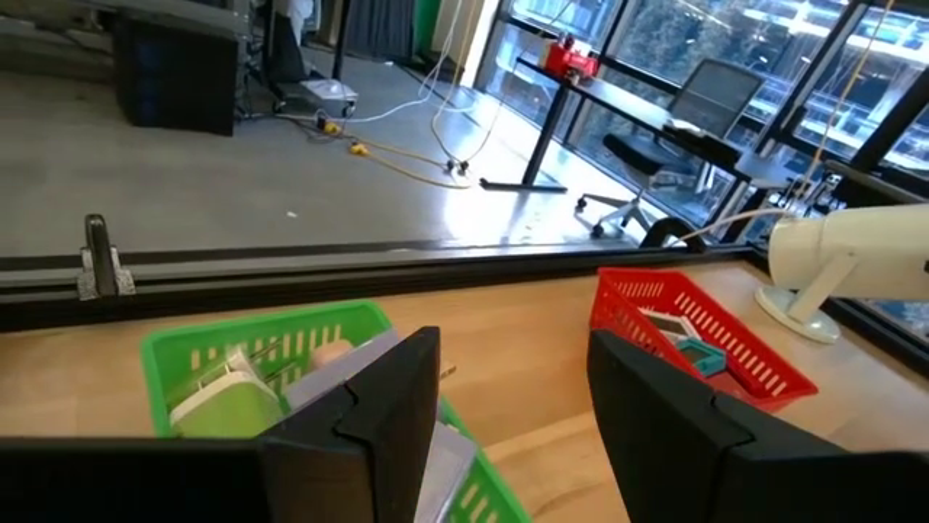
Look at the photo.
You're trying to reach the red basket seen at 759,378. Move left or right? right
Which gripper-frame move puts the fingers right at the green basket seen at 182,350 (millimetres)? Say it as you would aloud. left: one hundred thirty-nine millimetres / down: fifty-two millimetres / forward: eighty-seven millimetres
gripper pushed 500 millimetres where it points... still short of the red basket seen at 759,378? Yes or no? no
